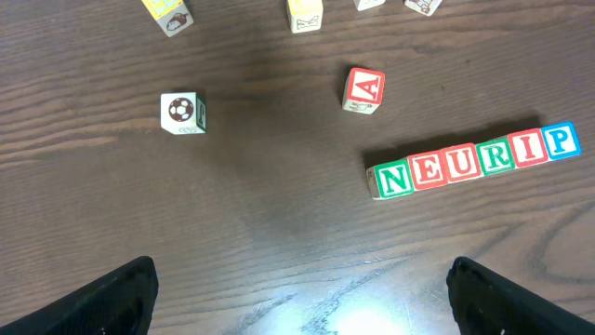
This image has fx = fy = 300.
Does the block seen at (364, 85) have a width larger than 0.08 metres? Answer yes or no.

No.

